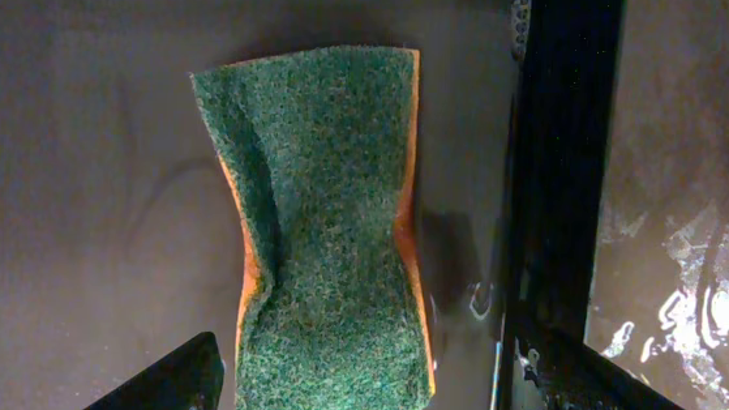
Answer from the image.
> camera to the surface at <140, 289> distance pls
13.2 cm
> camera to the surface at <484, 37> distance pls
12.1 cm
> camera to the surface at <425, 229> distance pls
12.9 cm
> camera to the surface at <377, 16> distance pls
12.0 cm
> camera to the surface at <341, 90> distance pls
10.2 cm
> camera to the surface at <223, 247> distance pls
13.0 cm
